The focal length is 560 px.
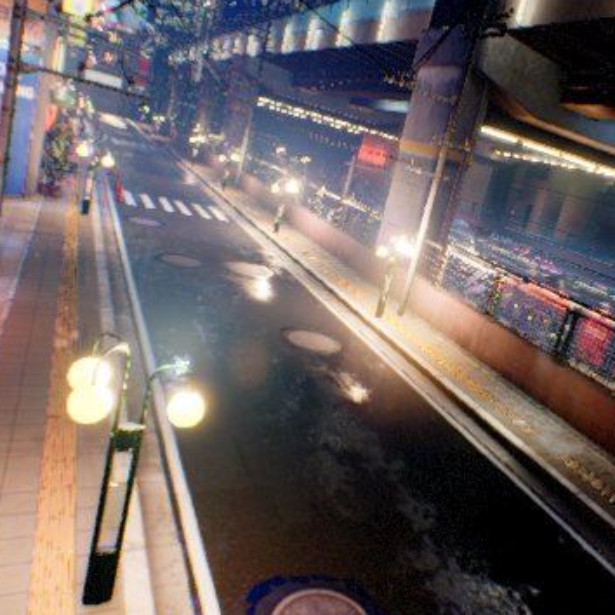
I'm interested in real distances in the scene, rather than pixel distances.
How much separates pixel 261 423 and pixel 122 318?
14.8ft

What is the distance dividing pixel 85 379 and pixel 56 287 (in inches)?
336

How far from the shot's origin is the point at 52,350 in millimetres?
9776

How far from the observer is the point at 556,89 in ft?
61.4

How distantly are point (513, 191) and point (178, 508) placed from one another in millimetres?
59650

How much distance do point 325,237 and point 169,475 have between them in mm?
16542

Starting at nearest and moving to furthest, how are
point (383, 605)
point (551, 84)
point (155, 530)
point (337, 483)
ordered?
point (383, 605), point (155, 530), point (337, 483), point (551, 84)

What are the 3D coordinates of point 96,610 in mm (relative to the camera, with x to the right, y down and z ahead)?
(-1711, 2541, 5262)

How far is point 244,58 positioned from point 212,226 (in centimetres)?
2771

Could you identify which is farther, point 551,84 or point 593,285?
point 593,285

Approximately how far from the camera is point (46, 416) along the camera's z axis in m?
7.95

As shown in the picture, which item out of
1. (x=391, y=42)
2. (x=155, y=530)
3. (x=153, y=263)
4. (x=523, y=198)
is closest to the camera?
(x=155, y=530)

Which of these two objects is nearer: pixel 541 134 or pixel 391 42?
pixel 541 134

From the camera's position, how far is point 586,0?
14.0m

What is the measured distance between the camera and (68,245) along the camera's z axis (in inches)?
615

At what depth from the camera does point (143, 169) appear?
35891mm

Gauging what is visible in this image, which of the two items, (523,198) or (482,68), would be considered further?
(523,198)

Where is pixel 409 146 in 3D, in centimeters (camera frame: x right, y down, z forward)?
(396, -619, 2065)

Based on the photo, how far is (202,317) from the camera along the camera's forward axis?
13221mm

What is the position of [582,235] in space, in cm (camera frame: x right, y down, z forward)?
(3338, -873, 6224)

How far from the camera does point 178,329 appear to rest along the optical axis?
12234 millimetres

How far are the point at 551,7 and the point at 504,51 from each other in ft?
8.01

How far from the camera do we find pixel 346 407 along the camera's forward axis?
10.2 m
